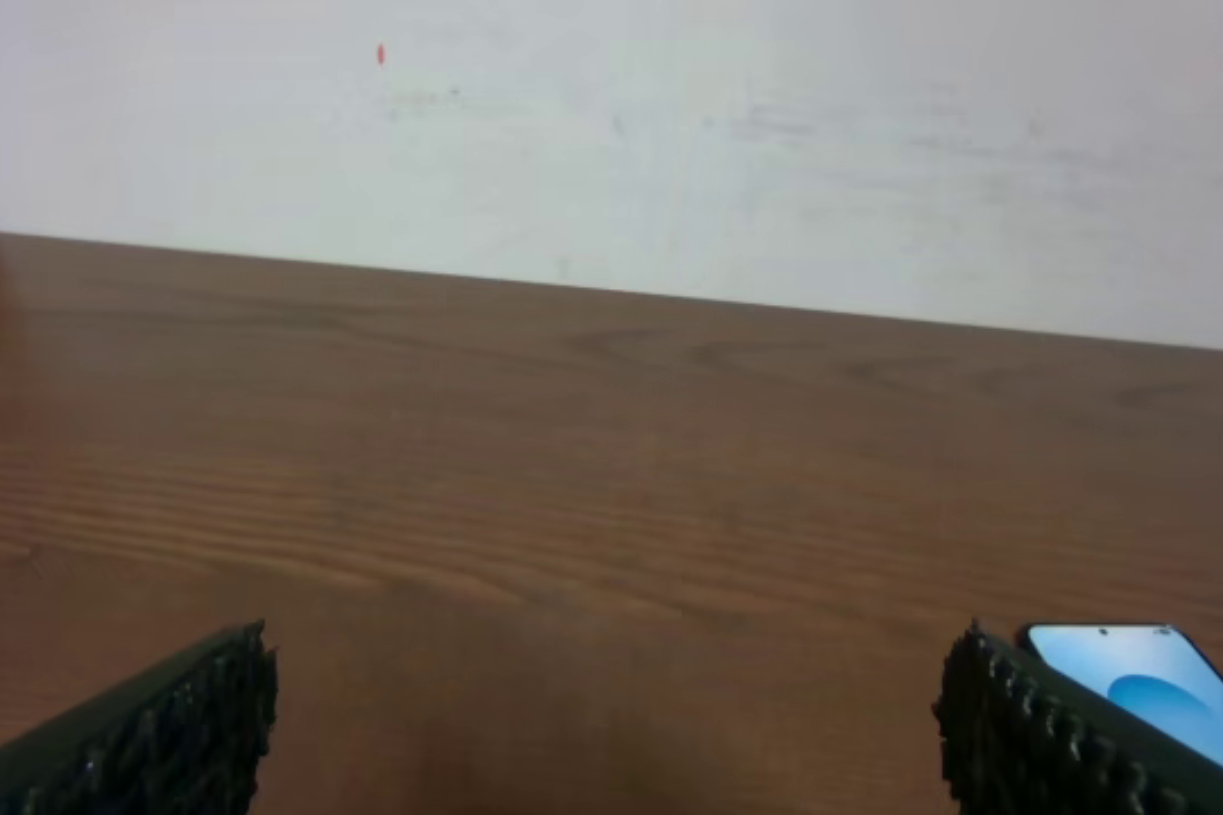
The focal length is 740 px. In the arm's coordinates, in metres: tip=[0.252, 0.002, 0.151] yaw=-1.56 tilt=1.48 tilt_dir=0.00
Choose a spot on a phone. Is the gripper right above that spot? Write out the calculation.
Phone: at (1153, 693)
Spot straight below the gripper: below the picture
Error right in the picture ≈ 0.231 m
Error up in the picture ≈ 0.127 m
Picture right, in the arm's axes = (cos(yaw), sin(yaw)) = (cos(-1.56), sin(-1.56)) = (0.011, -1.000)
Picture up, in the arm's axes = (-sin(yaw), cos(yaw)) = (1.000, 0.011)
Move = error right · picture right + error up · picture up = 0.231 · (0.011, -1.000) + 0.127 · (1.000, 0.011) = (0.130, -0.230) m
Target = tip + move = (0.252, 0.002) + (0.130, -0.230) = (0.382, -0.228) m
Length of the move = √(0.130² + (-0.230)²) = 0.264 m
Lined up (within 0.02 m)? 0.264 ≥ 0.02, so no
